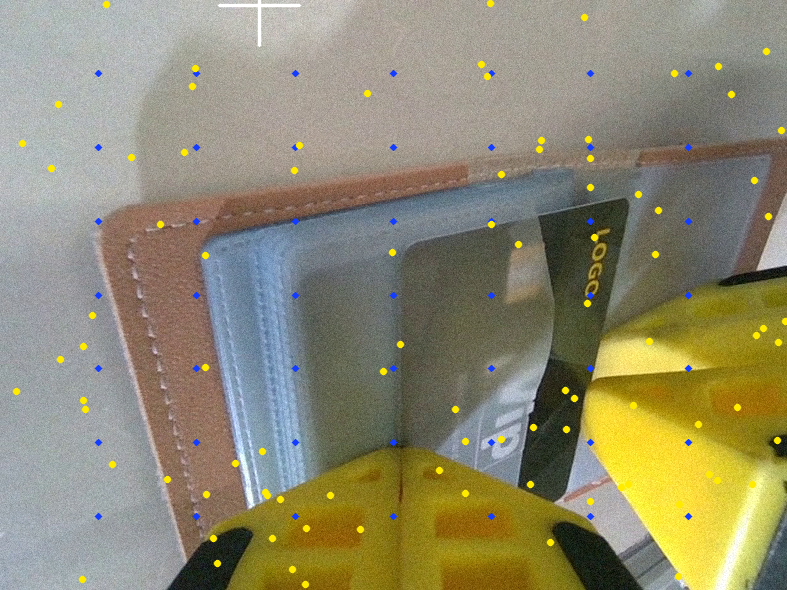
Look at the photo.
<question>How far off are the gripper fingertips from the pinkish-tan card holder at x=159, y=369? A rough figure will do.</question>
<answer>The pinkish-tan card holder at x=159, y=369 is 49 millimetres away.</answer>
